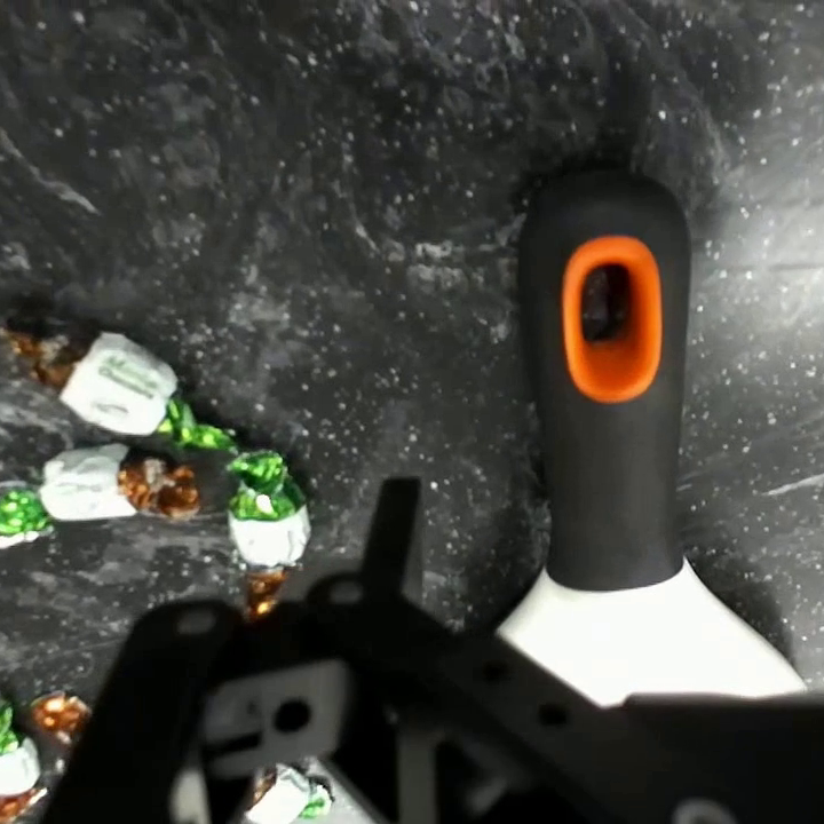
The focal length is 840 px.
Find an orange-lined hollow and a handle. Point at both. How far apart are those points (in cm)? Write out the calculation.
Orange-lined hollow: at (616, 362), depth ~ 18.5 cm
Handle: at (605, 232), depth ~ 16.8 cm
Gap in the image plane ~ 2.5 cm
Depth gap = 18.5 - 16.8 = 1.7 cm
Total distance = sqrt(gap in the image plane**2 + depth gap**2) = sqrt(2.5**2 + 1.7**2) = 3.0 cm
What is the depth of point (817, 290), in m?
0.203
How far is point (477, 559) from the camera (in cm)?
25.2
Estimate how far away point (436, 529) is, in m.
0.244
